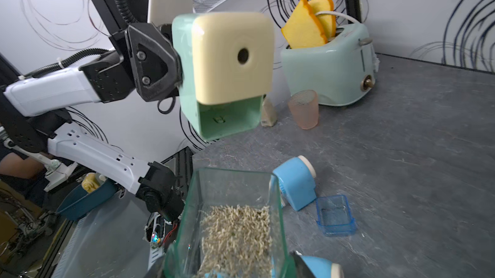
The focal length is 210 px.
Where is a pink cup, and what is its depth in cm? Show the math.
Pixel: (303, 109)
Opposite edges: (301, 91), (305, 129)
Size in the image = √((305 - 301)² + (129 - 91)²) = 38 px
Real size ≈ 9.9 cm
Distance = focal length × real size / size in the image = 210 × 9.9 / 38 = 54.7 cm
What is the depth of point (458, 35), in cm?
48.1
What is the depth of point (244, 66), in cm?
12.7
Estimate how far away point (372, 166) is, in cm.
40.5
